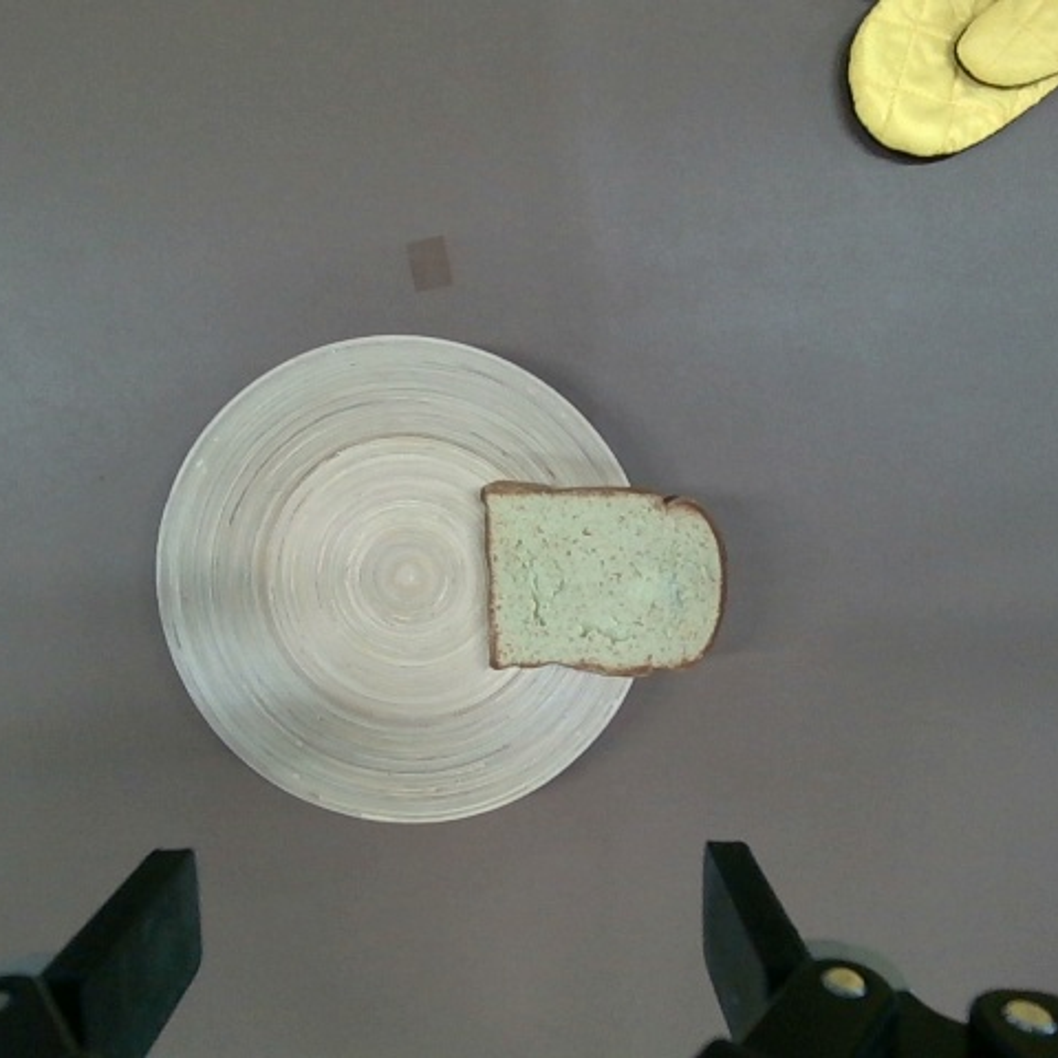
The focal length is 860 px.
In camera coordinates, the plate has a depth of 54.5cm.
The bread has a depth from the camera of 49.8cm.
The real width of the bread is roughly 14.0cm.
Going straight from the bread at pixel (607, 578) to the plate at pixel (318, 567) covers 18.5cm.
